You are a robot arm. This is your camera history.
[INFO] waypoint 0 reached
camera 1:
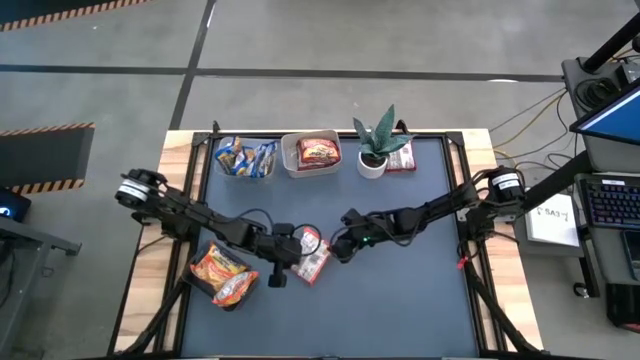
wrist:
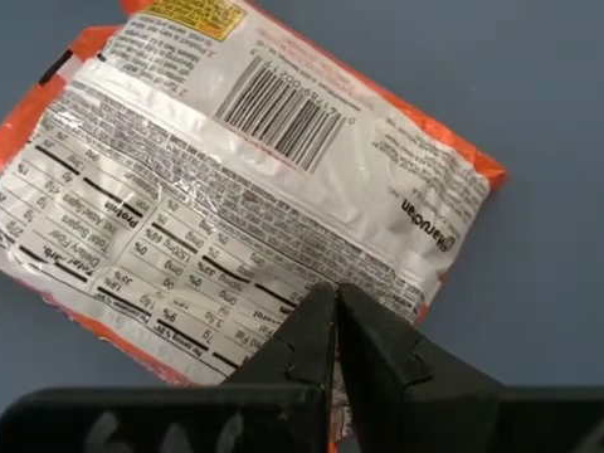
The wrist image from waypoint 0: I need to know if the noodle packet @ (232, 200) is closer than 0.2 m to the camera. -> yes
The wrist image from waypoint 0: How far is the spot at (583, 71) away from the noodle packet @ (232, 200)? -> They're about 0.139 m apart.
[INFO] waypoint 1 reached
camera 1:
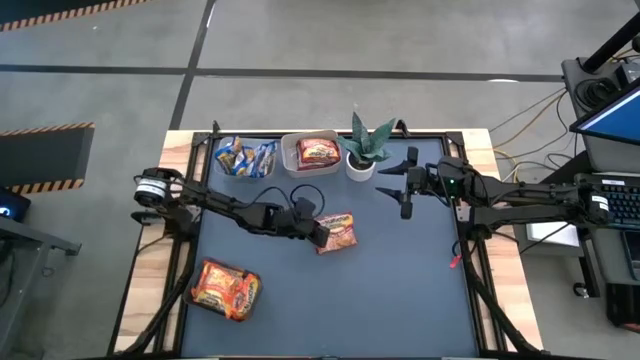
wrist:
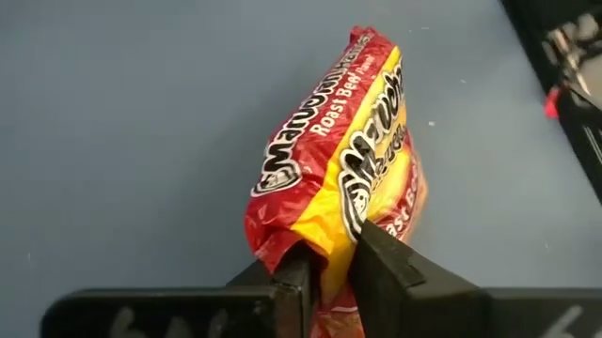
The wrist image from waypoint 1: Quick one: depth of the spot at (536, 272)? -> The camera is 0.292 m from the spot at (536, 272).
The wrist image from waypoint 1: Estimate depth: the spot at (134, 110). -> Depth: 0.131 m.
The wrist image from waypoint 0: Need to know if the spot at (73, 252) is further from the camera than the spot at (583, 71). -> no
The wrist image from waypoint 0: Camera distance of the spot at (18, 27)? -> It's roughly 0.136 m from the lens.
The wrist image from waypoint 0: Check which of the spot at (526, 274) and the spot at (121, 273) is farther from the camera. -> The more distant is the spot at (526, 274).
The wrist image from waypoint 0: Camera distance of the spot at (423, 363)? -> It's roughly 0.064 m from the lens.
